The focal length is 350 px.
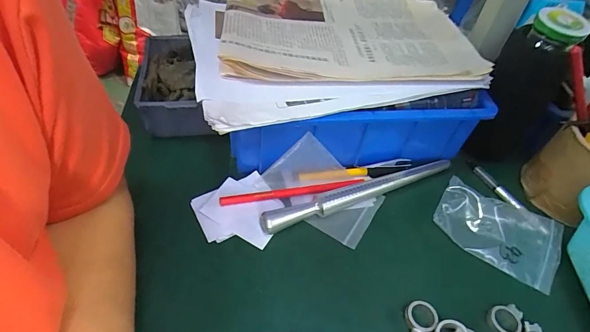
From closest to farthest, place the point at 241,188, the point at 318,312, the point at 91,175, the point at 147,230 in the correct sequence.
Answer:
the point at 91,175 < the point at 318,312 < the point at 147,230 < the point at 241,188

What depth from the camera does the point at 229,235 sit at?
339mm

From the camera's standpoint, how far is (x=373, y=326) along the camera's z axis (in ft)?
0.971

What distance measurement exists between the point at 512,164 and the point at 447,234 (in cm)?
16.4

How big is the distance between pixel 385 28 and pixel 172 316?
0.387 metres

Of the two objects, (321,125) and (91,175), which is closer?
(91,175)

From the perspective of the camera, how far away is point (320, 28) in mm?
438

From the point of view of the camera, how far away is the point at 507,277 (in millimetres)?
338

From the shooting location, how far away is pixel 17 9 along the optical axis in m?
0.135

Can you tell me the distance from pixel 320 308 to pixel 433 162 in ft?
0.724

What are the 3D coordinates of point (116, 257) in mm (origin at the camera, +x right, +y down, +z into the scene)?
(-123, 63, 244)

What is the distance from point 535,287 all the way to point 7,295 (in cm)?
40.0

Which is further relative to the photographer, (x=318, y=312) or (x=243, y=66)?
(x=243, y=66)

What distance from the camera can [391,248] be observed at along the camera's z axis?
349 mm

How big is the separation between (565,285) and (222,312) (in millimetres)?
322

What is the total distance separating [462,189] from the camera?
38.3cm

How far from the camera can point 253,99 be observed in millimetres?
344

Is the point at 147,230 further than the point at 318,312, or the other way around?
the point at 147,230

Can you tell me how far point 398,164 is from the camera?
396 mm

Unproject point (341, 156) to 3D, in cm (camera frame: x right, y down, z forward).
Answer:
(5.4, -1.1, 41.3)

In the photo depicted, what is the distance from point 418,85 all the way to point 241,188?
213 mm

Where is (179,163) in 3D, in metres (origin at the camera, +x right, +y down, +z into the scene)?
(-0.131, -0.003, 0.399)

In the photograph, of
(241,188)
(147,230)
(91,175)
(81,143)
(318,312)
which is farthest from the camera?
(241,188)
